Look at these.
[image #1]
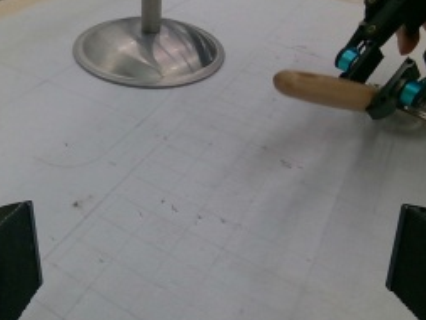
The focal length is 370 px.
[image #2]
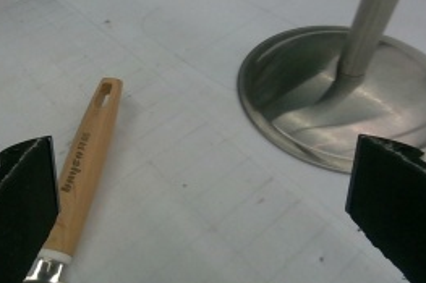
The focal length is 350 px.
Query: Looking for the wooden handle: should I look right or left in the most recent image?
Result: left
